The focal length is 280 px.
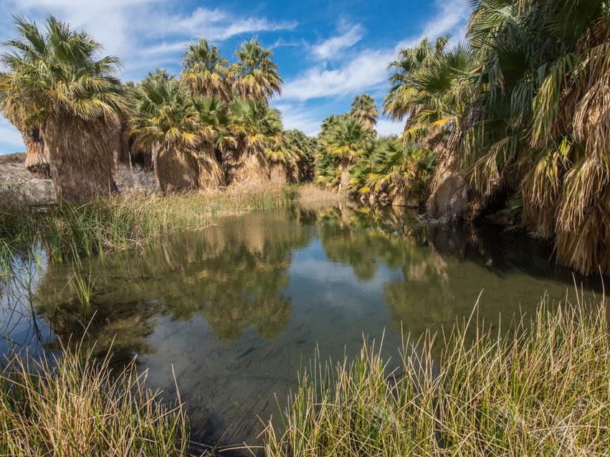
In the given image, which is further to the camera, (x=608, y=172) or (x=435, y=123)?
(x=435, y=123)

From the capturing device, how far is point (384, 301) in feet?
13.6

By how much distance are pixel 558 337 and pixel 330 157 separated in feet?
81.9

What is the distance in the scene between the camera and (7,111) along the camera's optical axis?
9.56 metres

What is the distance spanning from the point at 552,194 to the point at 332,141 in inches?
838

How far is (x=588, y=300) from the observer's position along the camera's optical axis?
3354mm

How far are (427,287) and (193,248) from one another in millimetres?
5915

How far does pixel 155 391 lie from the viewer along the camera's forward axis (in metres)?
2.50

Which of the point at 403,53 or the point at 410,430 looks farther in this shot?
the point at 403,53

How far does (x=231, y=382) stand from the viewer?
101 inches

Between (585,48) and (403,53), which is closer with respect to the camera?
(585,48)

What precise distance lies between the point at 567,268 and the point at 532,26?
399cm

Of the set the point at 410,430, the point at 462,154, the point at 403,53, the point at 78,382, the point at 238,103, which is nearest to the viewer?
the point at 410,430

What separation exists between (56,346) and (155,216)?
22.0ft

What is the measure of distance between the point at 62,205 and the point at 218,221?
588 centimetres

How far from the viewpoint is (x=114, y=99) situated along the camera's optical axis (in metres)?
10.2

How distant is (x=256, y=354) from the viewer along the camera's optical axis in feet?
9.75

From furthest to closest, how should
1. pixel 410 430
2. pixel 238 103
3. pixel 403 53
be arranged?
pixel 238 103 > pixel 403 53 > pixel 410 430

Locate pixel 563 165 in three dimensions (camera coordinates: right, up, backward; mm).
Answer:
(3605, 885, -3669)

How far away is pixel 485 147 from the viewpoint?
17.6 ft

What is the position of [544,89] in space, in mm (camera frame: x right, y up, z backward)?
(3122, 1804, -3431)

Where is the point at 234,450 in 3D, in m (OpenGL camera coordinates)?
(-0.44, -1.44, -1.90)

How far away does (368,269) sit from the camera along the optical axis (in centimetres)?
574
